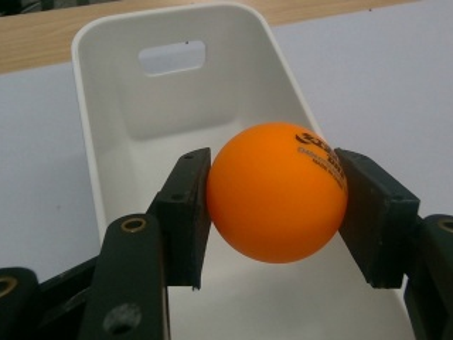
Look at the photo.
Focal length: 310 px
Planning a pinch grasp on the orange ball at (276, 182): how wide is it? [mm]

40

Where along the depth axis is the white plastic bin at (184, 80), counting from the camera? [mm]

208

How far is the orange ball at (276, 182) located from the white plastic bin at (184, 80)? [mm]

151

